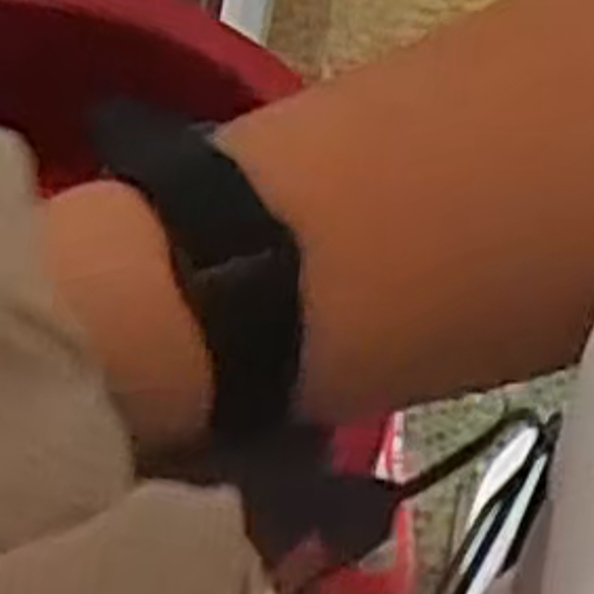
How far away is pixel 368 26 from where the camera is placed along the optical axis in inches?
84.29

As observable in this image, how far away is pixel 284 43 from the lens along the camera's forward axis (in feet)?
6.658

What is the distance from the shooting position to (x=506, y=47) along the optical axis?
317 millimetres

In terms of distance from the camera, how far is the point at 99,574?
188 millimetres

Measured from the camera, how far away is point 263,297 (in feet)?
1.037

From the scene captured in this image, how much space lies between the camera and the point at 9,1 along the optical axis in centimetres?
64.1

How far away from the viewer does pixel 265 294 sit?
1.036ft

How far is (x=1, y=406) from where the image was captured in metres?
0.203

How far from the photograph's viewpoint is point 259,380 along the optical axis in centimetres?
32.7
